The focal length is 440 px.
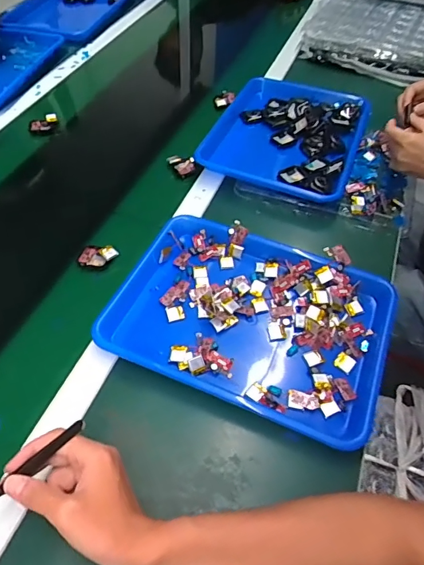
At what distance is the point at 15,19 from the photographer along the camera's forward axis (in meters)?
1.16

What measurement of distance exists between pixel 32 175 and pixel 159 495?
42.23 inches

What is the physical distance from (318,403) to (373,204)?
36.1 cm

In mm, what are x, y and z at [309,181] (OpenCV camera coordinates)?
(157, -161, 710)

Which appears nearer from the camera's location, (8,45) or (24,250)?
(8,45)

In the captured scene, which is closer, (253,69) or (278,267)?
(278,267)

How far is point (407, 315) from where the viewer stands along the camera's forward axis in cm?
80.0

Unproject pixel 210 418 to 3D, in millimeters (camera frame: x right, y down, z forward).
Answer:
(-2, 150, 490)

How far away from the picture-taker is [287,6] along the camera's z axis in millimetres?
1283

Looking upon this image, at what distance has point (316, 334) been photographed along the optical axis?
1.746ft

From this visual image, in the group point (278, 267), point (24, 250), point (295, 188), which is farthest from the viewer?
point (24, 250)

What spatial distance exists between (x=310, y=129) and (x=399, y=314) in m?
0.37

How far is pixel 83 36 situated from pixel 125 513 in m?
1.11

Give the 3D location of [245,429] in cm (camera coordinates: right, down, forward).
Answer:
(3.6, 15.9, 47.9)

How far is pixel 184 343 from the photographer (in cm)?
53.7

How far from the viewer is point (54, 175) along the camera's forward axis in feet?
4.22

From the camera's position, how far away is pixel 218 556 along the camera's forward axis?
0.37 metres

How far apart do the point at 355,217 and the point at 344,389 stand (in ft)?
0.99

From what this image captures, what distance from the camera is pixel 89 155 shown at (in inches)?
51.97

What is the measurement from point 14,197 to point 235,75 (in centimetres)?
68.8

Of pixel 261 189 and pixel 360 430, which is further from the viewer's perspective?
pixel 261 189

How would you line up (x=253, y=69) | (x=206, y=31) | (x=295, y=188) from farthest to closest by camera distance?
(x=206, y=31) > (x=253, y=69) > (x=295, y=188)

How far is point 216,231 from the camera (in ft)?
2.09
